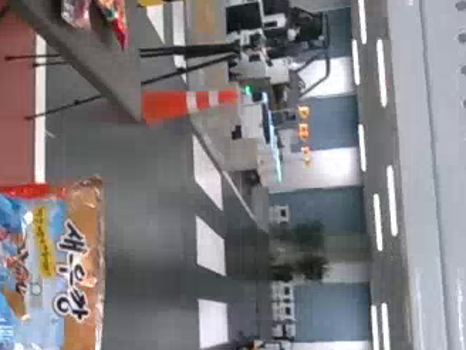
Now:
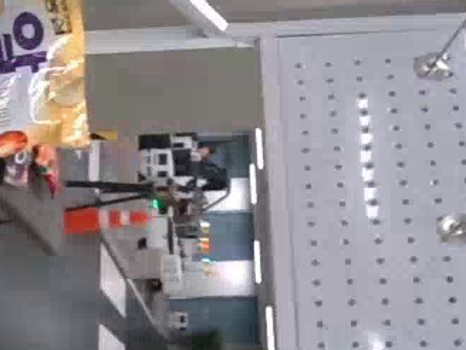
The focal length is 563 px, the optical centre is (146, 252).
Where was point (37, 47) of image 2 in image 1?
out of view
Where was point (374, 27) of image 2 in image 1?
out of view
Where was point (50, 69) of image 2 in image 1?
out of view
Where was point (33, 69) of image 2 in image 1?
out of view
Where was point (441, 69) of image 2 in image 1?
out of view
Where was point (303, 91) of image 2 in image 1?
out of view
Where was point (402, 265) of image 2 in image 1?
out of view
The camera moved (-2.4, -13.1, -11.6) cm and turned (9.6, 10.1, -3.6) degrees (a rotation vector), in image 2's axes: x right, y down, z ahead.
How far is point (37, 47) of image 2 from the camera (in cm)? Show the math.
In image 1: out of view, so can't triangulate
Estimated depth ≈ 45.0 cm
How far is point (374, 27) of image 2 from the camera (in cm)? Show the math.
In image 1: out of view, so can't triangulate
Estimated depth ≈ 48.4 cm
